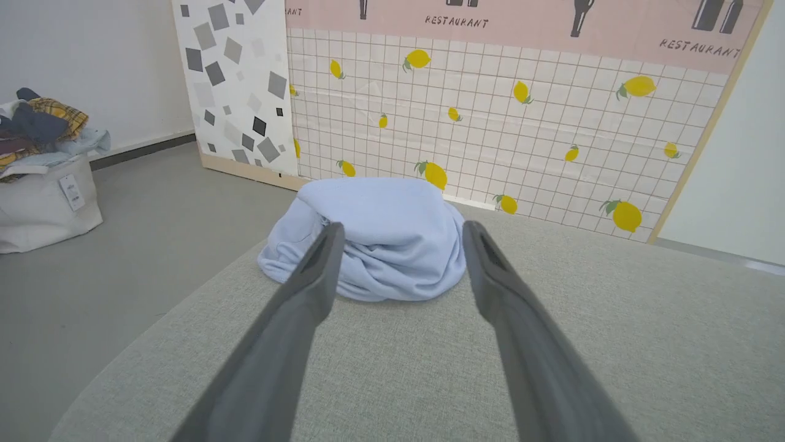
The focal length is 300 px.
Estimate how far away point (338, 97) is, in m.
1.059
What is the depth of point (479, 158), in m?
0.979
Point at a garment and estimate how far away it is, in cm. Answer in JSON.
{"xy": [402, 263], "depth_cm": 29.2}
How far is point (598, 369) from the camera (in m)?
0.247
